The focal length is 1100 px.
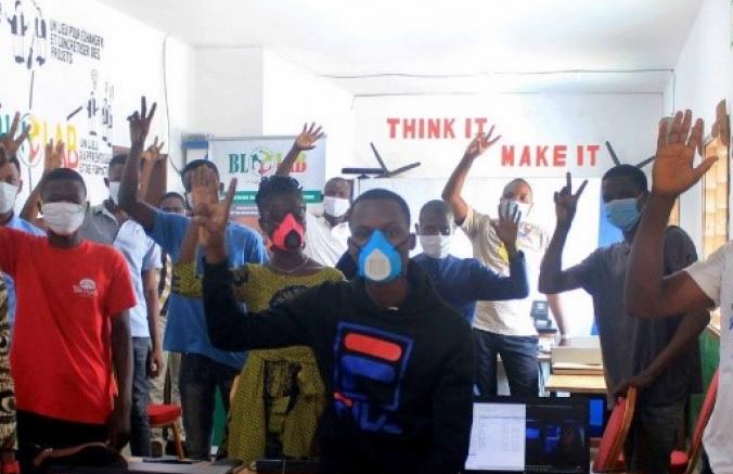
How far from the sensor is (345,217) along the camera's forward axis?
27.1 feet

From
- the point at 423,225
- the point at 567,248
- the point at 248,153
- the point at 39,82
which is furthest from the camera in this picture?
the point at 567,248

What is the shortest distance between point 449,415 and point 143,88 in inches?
268

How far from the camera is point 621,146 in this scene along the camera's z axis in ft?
40.8

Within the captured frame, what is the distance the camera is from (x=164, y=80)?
375 inches

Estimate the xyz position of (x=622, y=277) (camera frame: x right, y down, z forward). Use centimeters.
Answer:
(106, 17, 462)

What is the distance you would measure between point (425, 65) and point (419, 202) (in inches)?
68.2

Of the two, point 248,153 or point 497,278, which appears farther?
point 248,153

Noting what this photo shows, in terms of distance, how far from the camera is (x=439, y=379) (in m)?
2.85

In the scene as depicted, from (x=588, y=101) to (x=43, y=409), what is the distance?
963 cm

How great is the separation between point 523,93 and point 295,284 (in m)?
8.98

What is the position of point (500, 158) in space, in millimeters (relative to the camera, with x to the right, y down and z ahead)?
(1467, -855, 12278)

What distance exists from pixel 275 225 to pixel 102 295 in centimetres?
71

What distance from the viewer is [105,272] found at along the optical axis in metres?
4.05

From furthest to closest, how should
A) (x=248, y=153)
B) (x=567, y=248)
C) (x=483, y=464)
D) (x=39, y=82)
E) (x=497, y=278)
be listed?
(x=567, y=248), (x=248, y=153), (x=39, y=82), (x=497, y=278), (x=483, y=464)

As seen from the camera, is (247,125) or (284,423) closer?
(284,423)

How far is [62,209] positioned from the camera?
401cm

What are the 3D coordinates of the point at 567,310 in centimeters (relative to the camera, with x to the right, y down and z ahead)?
(223, 82, 1237)

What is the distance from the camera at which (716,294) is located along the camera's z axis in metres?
3.16

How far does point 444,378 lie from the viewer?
2843 mm

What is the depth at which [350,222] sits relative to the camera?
3.61 meters

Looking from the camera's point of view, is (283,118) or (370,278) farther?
(283,118)

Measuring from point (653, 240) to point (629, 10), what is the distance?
6.12m
